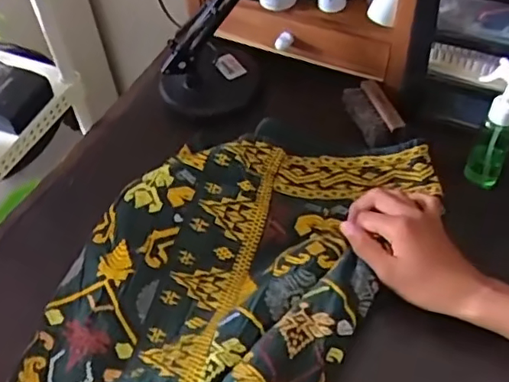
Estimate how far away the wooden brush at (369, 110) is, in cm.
71.5
